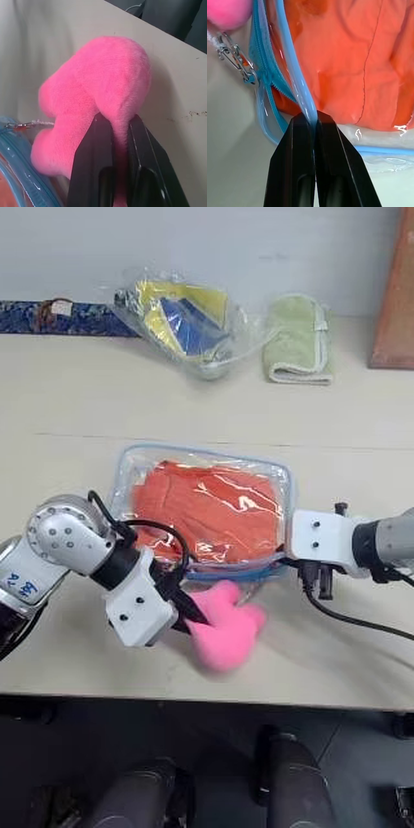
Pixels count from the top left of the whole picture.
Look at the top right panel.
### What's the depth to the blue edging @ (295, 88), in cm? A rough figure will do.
The depth is 9 cm.

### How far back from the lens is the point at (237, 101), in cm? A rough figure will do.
That's 12 cm.

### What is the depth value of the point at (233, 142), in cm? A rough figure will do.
Its depth is about 11 cm.

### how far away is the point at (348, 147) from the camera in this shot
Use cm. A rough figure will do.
About 7 cm from the camera.

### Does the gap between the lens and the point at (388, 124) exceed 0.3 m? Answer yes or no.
no

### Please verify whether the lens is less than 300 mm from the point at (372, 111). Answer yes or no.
yes

